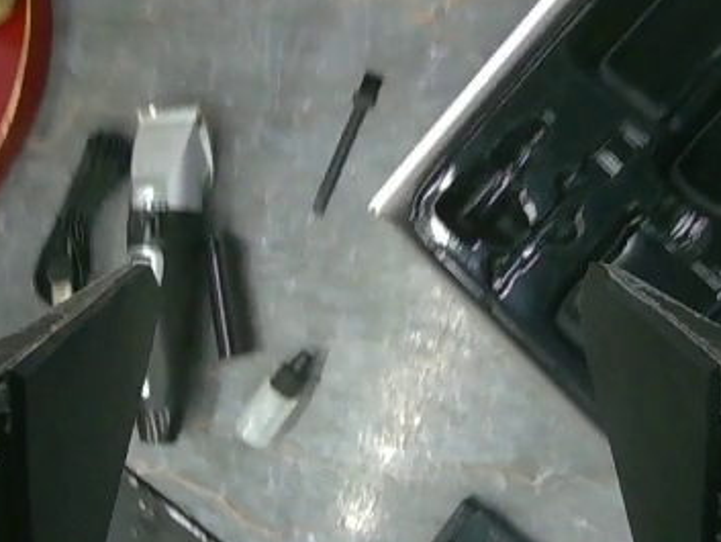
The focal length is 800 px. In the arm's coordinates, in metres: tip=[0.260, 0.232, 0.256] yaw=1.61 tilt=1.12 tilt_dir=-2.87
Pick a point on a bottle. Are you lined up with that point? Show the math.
Bottle: at (270, 408)
Spot straight below the gripper: (568, 312)
Offset right in the image: about -0.160 m
Offset up in the image: about -0.045 m
Image right, in the arm's axes = (cos(yaw), sin(yaw)) = (cos(1.61), sin(1.61)) = (-0.039, 0.999)
Image up, in the arm's axes = (-sin(yaw), cos(yaw)) = (-0.999, -0.039)
Move = offset right * image right + offset up * image up = -0.160 * (-0.039, 0.999) + (-0.045) * (-0.999, -0.039) = (0.051, -0.158) m
New position = tip + move = (0.260, 0.232) + (0.051, -0.158) = (0.311, 0.074) m
Length of the move = sqrt(0.051^2 + (-0.158)^2) = 0.166 m
Lined up (within 0.02 m)? 0.166 >= 0.02, so no
